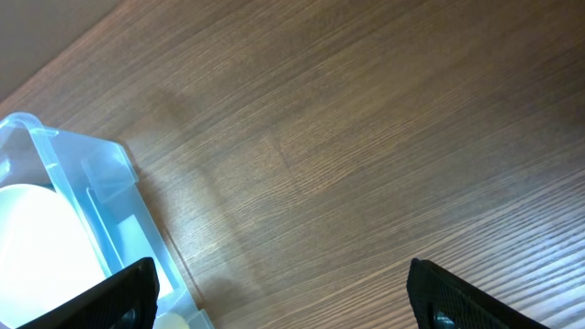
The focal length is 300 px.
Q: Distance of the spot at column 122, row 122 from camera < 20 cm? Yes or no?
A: no
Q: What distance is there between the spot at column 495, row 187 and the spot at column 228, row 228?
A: The distance is about 32.9 cm.
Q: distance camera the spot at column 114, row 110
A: Maybe 43.6 cm.
